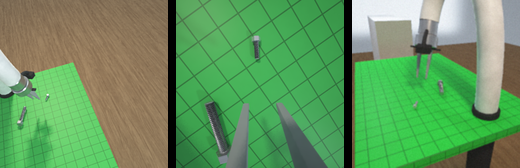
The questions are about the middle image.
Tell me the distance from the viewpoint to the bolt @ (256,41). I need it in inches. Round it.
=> 7
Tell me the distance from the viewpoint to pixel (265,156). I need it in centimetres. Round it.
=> 20
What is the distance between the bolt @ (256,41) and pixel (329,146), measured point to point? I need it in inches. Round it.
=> 10
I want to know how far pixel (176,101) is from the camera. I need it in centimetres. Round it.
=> 16
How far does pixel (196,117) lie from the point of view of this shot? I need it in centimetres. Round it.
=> 17
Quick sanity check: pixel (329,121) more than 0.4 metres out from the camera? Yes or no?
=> No
